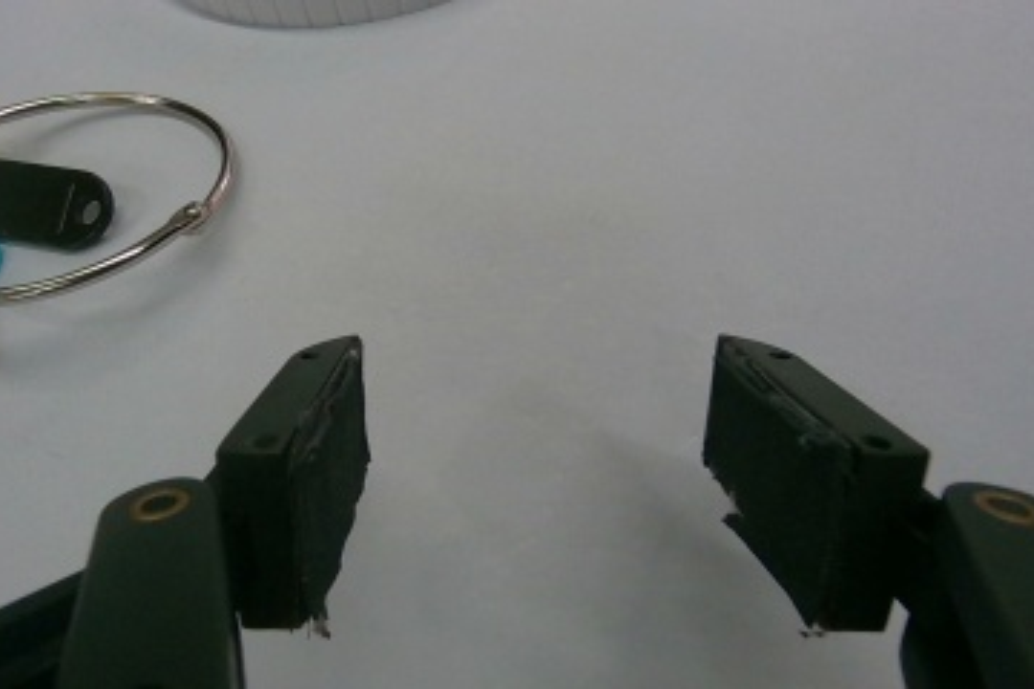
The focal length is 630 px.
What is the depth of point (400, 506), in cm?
12.2
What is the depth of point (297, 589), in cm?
6.9
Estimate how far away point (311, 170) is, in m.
0.171
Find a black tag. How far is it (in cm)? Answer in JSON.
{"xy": [35, 205], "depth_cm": 16.4}
